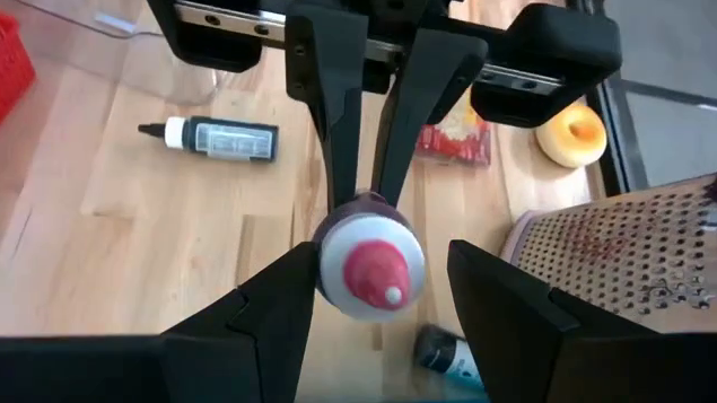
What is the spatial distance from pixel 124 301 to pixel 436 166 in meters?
0.310

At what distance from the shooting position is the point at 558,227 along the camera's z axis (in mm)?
321

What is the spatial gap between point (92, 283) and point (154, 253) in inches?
1.93

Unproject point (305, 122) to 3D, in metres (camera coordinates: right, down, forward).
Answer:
(-0.054, -0.081, 0.374)

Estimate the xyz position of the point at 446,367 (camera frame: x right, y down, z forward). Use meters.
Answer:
(0.072, 0.135, 0.300)

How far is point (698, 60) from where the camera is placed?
1.974 meters

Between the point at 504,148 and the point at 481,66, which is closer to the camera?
the point at 481,66

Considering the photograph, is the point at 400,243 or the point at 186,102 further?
the point at 186,102

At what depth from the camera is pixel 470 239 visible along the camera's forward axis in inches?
14.70

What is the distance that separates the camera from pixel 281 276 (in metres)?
0.080

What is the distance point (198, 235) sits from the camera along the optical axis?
0.317 metres

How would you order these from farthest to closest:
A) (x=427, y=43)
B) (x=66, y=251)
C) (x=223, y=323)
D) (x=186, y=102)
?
(x=186, y=102), (x=66, y=251), (x=427, y=43), (x=223, y=323)

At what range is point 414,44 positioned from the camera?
132mm

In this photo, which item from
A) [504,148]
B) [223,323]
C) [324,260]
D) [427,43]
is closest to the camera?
[223,323]

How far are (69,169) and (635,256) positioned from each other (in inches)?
17.19

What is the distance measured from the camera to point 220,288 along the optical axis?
308 millimetres

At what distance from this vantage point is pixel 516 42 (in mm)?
151

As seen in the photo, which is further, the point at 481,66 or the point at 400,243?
the point at 481,66

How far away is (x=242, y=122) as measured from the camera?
0.358 metres

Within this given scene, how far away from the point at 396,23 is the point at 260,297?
121 millimetres

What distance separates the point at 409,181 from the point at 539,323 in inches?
12.52

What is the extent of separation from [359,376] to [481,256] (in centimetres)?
25.7

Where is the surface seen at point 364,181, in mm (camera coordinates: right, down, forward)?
(6, -20, 367)
